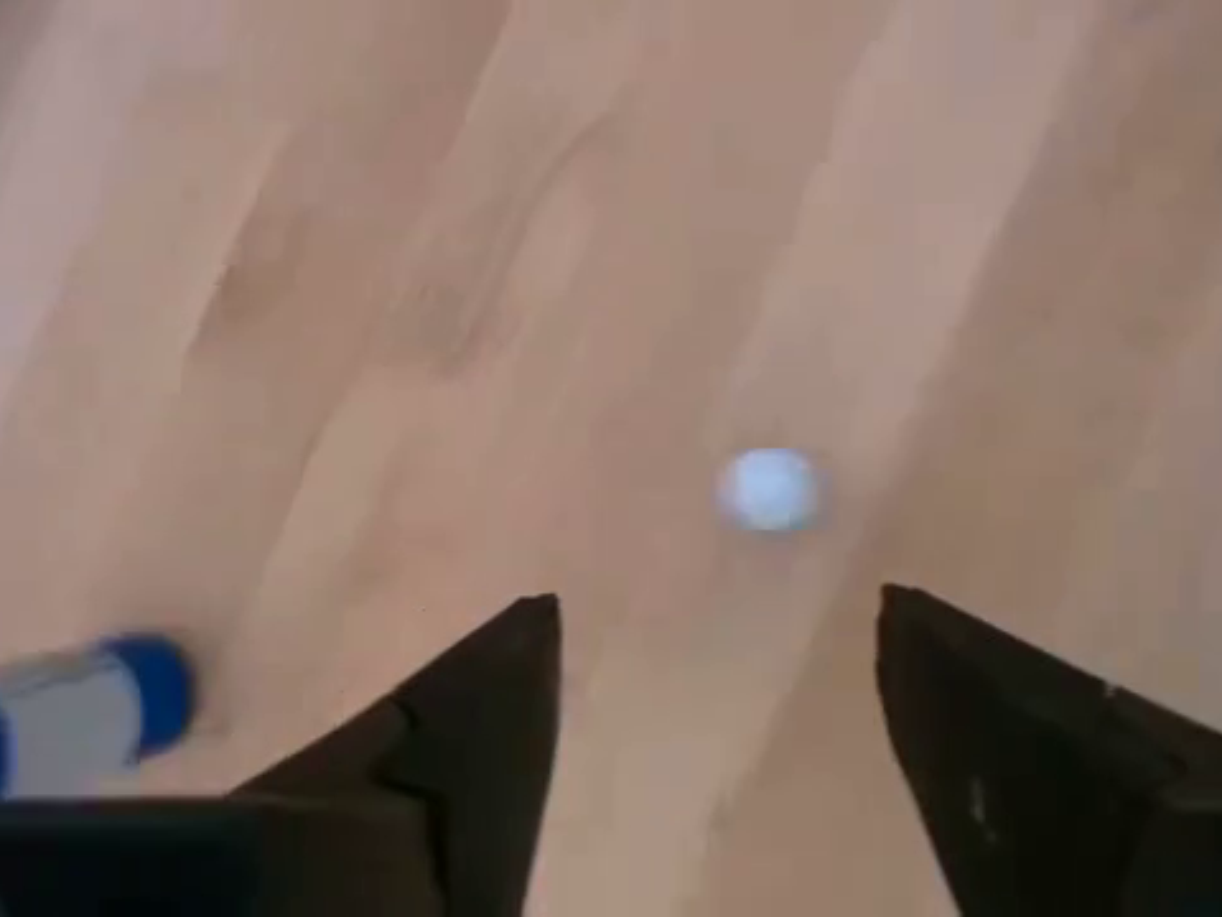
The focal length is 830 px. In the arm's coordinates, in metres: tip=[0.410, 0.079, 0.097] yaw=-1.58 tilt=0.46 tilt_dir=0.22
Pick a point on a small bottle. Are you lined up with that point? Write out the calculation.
Small bottle: pixel (21, 729)
Where the gripper would land: (722, 579)
Offset right in the picture: about -0.158 m
Offset up in the picture: about -0.033 m
Picture right, in the arm's axes = (cos(yaw), sin(yaw)) = (cos(-1.58), sin(-1.58)) = (-0.009, -1.000)
Picture up, in the arm's axes = (-sin(yaw), cos(yaw)) = (1.000, -0.009)
Move = offset right * picture right + offset up * picture up = -0.158 * (-0.009, -1.000) + (-0.033) * (1.000, -0.009) = (-0.032, 0.158) m
Target = tip + move = (0.410, 0.079) + (-0.032, 0.158) = (0.378, 0.237) m
Length of the move = sqrt((-0.032)^2 + 0.158^2) = 0.161 m
Lined up (within 0.02 m)? 0.161 >= 0.02, so no
